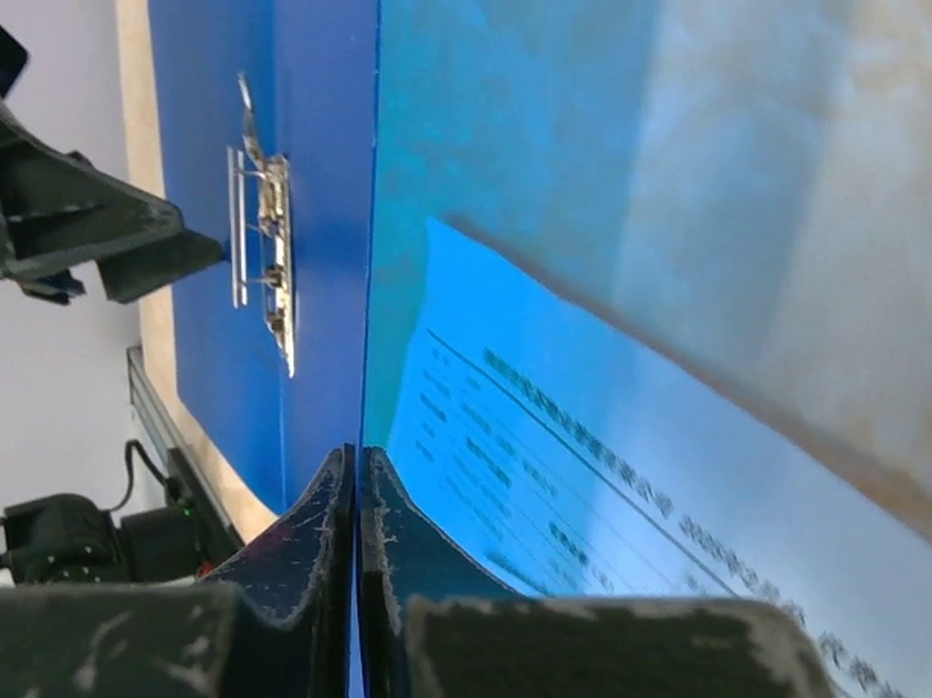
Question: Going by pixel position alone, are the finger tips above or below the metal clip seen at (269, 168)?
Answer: Below

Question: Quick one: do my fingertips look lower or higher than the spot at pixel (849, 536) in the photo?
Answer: Higher

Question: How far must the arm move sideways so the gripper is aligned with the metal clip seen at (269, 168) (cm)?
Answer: Left 4.7 centimetres

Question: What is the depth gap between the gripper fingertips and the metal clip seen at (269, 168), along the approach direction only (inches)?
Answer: 7.8 inches

